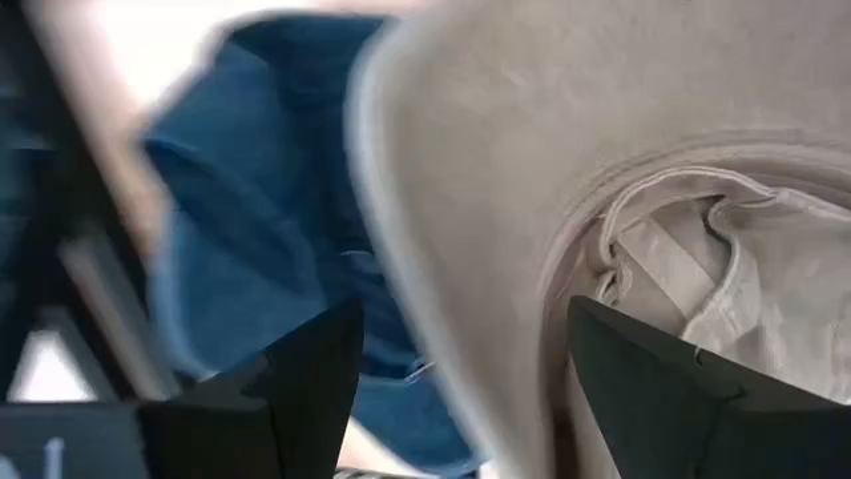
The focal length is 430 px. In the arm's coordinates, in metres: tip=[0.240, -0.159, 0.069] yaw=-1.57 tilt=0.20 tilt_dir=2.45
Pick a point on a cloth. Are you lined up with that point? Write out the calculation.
Cloth: pixel (267, 257)
Spot straight below the gripper: (468, 318)
Error right in the picture ≈ -0.074 m
Error up in the picture ≈ -0.010 m (as if seen from straight overhead; perspective puts the point's pixel above the landing spot)
Picture right, in the arm's axes = (cos(yaw), sin(yaw)) = (cos(-1.57), sin(-1.57)) = (0.001, -1.000)
Picture up, in the arm's axes = (-sin(yaw), cos(yaw)) = (1.000, 0.001)
Move = error right · picture right + error up · picture up = -0.074 · (0.001, -1.000) + (-0.010) · (1.000, 0.001) = (-0.010, 0.074) m
Target = tip + move = (0.240, -0.159) + (-0.010, 0.074) = (0.230, -0.085) m
Distance to move = √((-0.010)² + 0.074²) = 0.075 m
Lined up (within 0.02 m)? 0.075 ≥ 0.02, so no
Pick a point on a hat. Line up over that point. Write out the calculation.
Hat: pixel (533, 101)
Spot straight below the gripper: (468, 318)
Error right in the picture ≈ 0.016 m
Error up in the picture ≈ 0.044 m
Picture right, in the arm's axes = (cos(yaw), sin(yaw)) = (cos(-1.57), sin(-1.57)) = (0.001, -1.000)
Picture up, in the arm's axes = (-sin(yaw), cos(yaw)) = (1.000, 0.001)
Move = error right · picture right + error up · picture up = 0.016 · (0.001, -1.000) + 0.044 · (1.000, 0.001) = (0.044, -0.016) m
Target = tip + move = (0.240, -0.159) + (0.044, -0.016) = (0.284, -0.175) m
Distance to move = √(0.044² + (-0.016)²) = 0.047 m
Lined up already (within 0.02 m)? 0.047 ≥ 0.02, so no
